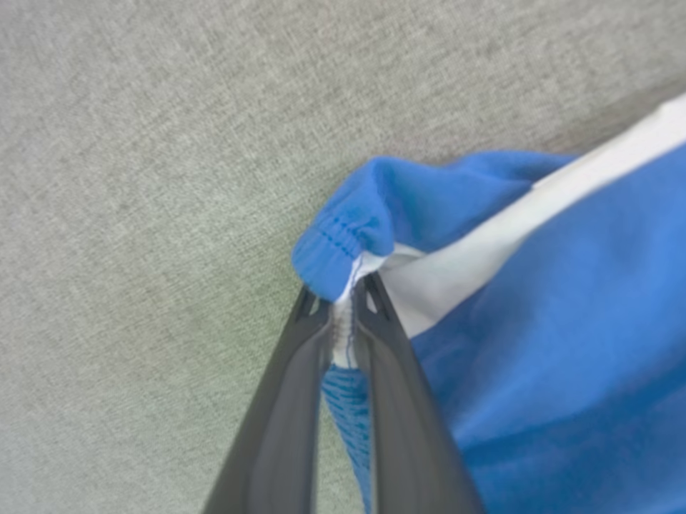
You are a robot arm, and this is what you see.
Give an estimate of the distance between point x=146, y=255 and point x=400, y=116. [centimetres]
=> 8.6 cm.
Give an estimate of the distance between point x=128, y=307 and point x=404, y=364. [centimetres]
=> 9.5 cm.
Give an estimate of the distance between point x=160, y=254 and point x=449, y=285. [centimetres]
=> 8.6 cm.
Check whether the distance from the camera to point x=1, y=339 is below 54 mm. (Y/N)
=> N.
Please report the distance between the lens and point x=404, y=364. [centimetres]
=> 7.3 cm.
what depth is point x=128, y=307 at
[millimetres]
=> 115 mm.
